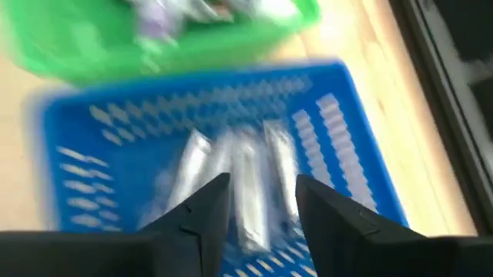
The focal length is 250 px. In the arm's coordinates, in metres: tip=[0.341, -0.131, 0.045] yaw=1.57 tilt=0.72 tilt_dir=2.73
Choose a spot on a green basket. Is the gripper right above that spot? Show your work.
Green basket: pixel (74, 45)
Where the gripper would land: (237, 191)
Gap right in the picture ≈ -0.101 m
Gap up in the picture ≈ 0.083 m
Picture right, in the arm's axes = (cos(yaw), sin(yaw)) = (cos(1.57), sin(1.57)) = (0.001, 1.000)
Picture up, in the arm's axes = (-sin(yaw), cos(yaw)) = (-1.000, 0.001)
Move = gap right * picture right + gap up * picture up = -0.101 * (0.001, 1.000) + 0.083 * (-1.000, 0.001) = (-0.083, -0.101) m
Goal = tip + move = (0.341, -0.131) + (-0.083, -0.101) = (0.258, -0.232) m
Distance to move = sqrt((-0.083)^2 + (-0.101)^2) = 0.131 m
Lined up (within 0.02 m)? 0.131 >= 0.02, so no
